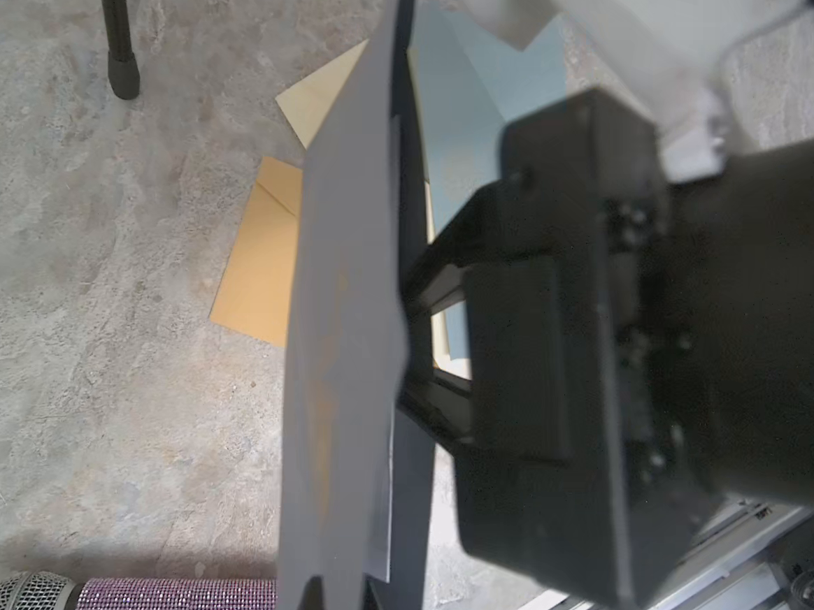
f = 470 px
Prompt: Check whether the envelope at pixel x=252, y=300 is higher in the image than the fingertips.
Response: yes

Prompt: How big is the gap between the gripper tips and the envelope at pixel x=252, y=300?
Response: 22.7 centimeters

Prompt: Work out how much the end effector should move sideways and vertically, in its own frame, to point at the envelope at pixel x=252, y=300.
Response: left by 5.9 centimeters, down by 3.3 centimeters

